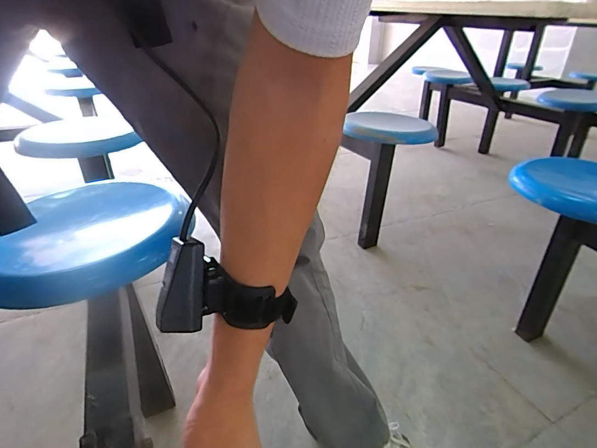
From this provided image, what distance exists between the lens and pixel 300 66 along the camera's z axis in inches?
8.70

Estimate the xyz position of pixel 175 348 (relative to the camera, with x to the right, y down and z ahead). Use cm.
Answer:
(-28.4, 28.9, 88.5)

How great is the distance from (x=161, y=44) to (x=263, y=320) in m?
0.258

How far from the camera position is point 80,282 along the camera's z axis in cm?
49.4

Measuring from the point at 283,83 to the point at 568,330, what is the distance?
1.163 m

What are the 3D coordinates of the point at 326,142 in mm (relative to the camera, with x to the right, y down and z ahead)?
(19, -54, 250)

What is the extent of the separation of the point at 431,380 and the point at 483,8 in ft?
3.391

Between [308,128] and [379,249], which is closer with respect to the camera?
[308,128]

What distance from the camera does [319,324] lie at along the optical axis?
56.6cm

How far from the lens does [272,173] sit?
25.1 centimetres

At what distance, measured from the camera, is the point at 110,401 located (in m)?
0.374

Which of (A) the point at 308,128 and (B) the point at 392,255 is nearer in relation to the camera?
(A) the point at 308,128

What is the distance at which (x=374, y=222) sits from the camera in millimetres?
1253

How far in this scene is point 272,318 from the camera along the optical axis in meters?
0.296

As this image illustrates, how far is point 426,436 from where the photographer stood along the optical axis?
72.7 centimetres

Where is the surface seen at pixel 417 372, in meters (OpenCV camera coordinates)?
(0.274, 0.339, 0.846)

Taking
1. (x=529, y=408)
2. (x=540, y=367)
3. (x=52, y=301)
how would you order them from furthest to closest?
(x=540, y=367)
(x=529, y=408)
(x=52, y=301)

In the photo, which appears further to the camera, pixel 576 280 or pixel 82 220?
pixel 576 280

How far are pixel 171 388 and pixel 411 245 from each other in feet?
2.910

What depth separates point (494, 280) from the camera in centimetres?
116.7

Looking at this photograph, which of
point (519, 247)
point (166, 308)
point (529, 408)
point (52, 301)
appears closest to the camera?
point (166, 308)

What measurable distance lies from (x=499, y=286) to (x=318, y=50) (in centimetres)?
115.4

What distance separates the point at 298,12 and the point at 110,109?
1546 mm
